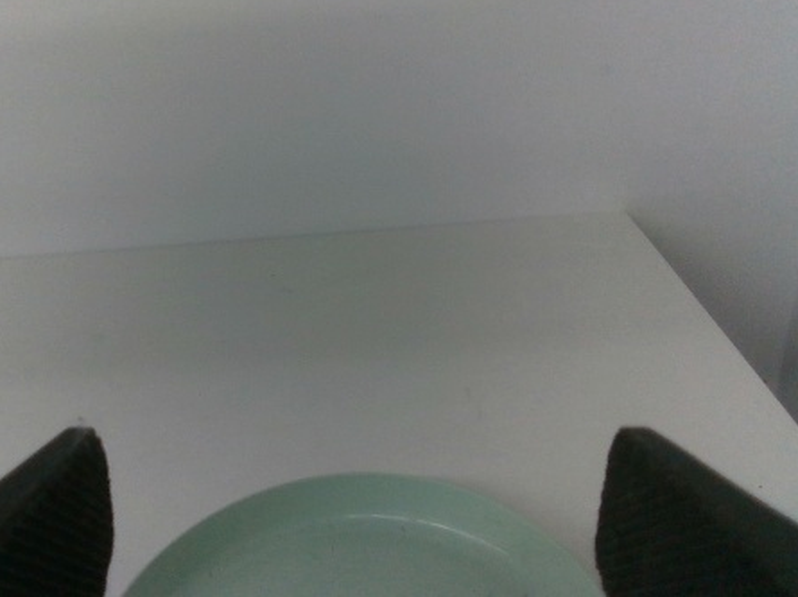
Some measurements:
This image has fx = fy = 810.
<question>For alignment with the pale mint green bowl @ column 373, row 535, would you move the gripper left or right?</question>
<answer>right</answer>
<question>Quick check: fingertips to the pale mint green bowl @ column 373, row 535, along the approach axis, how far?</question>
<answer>0.192 m</answer>
